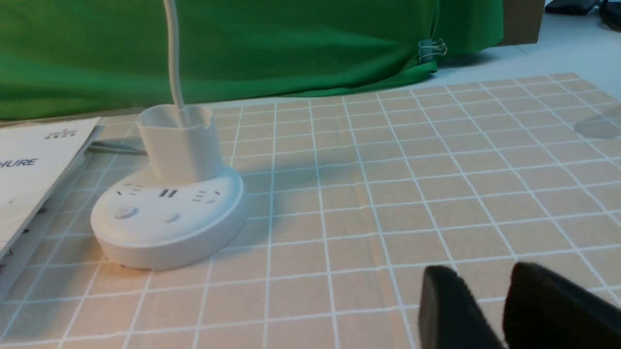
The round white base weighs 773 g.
[request] Say which is nearer to the lens: the spot at pixel (563, 18) or the spot at pixel (601, 127).
[reply] From the camera's viewpoint, the closer of the spot at pixel (563, 18) and the spot at pixel (601, 127) is the spot at pixel (601, 127).
[request] does the spot at (165, 217) sit closer to the lens than the spot at pixel (64, 70) does
[reply] Yes
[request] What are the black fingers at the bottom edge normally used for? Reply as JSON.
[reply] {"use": "gripping objects"}
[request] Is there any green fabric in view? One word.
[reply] Yes
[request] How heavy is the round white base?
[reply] The round white base weighs 773 g.
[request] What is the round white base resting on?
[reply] The round white base is on a surface with a grid of pale lines.
[request] Does the spot at pixel (400, 110) appear deeper in the image than the spot at (436, 194)?
[reply] Yes
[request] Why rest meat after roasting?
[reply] Resting lets the juices settle through the meat so that less runs out when it is cut.
